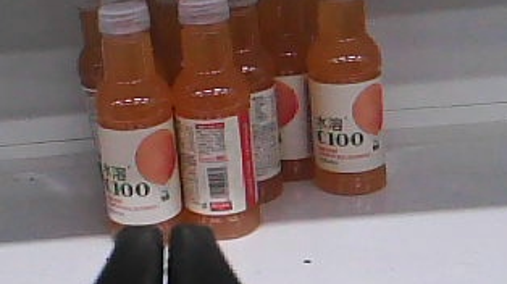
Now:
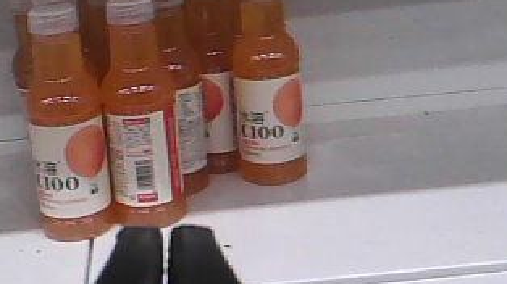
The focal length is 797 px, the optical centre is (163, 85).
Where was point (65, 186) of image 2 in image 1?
[135, 192]
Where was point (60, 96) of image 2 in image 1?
[130, 97]
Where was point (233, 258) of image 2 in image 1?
[310, 275]
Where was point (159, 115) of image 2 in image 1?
[233, 120]
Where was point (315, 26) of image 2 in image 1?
[398, 27]
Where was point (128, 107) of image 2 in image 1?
[201, 111]
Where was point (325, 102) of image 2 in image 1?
[408, 108]
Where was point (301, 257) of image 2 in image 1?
[384, 276]
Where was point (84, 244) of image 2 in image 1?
hidden
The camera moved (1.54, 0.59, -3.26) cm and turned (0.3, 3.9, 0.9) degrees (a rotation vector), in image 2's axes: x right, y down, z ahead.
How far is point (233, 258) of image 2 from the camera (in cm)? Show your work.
In image 1: (310, 275)
Lens distortion: small
Corrected for the turn = (310, 275) rotated by (-0.3, -3.9, -0.9) degrees = (258, 276)
Parallax in x = 258 − 233 = 25 px
Pixels from centre = 258 − 163 = 95 px
Depth = (focal length × move right − pixels from centre × move ahead) ÷ parallax = (797 × 1.54 − 95 × (-3.26)) ÷ 25 = (1227.38 − (-309.7)) ÷ 25 = 1537.08 ÷ 25 = 61.5 cm
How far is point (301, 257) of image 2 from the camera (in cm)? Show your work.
In image 1: (384, 276)
Lens distortion: small
Corrected for the turn = (384, 276) rotated by (-0.3, -3.9, -0.9) degrees = (330, 274)
Parallax in x = 330 − 301 = 29 px
Pixels from centre = 330 − 163 = 167 px
Depth = (focal length × move right − pixels from centre × move ahead) ÷ parallax = (797 × 1.54 − 167 × (-3.26)) ÷ 29 = (1227.38 − (-544.42)) ÷ 29 = 1771.8 ÷ 29 = 61.1 cm
